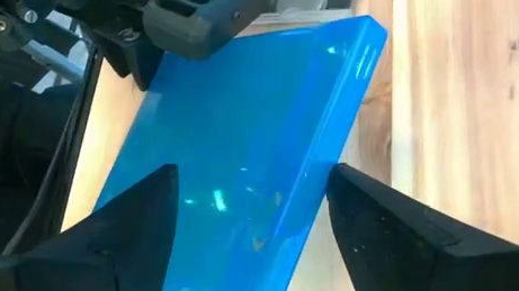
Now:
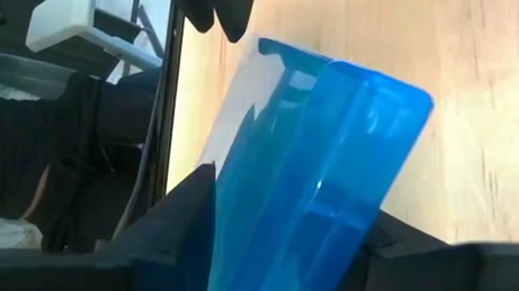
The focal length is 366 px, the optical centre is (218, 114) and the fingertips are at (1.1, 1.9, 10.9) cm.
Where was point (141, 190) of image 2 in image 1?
[43, 208]
